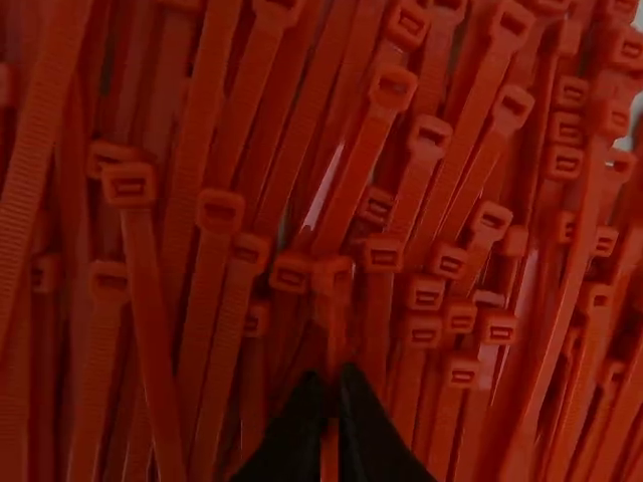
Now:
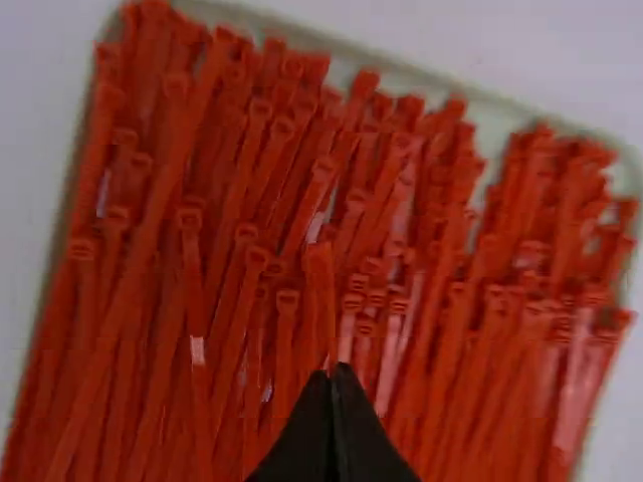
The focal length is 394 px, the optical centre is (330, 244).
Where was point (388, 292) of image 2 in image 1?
[478, 308]
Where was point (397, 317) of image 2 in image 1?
[493, 350]
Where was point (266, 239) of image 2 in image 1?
[261, 219]
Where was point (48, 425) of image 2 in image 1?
out of view
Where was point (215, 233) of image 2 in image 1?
[161, 214]
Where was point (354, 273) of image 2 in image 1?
[420, 277]
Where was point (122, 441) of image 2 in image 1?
out of view
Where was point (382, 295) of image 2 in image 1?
[469, 315]
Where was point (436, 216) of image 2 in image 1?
[564, 167]
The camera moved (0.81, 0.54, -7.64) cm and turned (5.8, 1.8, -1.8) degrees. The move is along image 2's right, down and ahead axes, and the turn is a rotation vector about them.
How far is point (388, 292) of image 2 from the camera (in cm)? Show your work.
Match in image 1: (478, 308)
Lens distortion: small
Without the rotation = (478, 308) rotated by (-5.8, -1.8, 1.8) degrees = (464, 353)
Shift in x = 464 − 388 = 76 px
Pixels from centre = 464 − 330 = 134 px
Depth = (focal length × move right − pixels from centre × move ahead) / shift = (394 × 0.81 − 134 × (-7.64)) / 76 = (319.14 − (-1023.76)) / 76 = 1342.9 / 76 = 17.7 cm
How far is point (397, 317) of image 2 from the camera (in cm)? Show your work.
Match in image 1: (493, 350)
Lens distortion: small
Without the rotation = (493, 350) rotated by (-5.8, -1.8, 1.8) degrees = (480, 398)
Shift in x = 480 − 397 = 83 px
Pixels from centre = 480 − 330 = 150 px
Depth = (focal length × move right − pixels from centre × move ahead) / shift = (394 × 0.81 − 150 × (-7.64)) / 83 = (319.14 − (-1146)) / 83 = 1465.14 / 83 = 17.7 cm
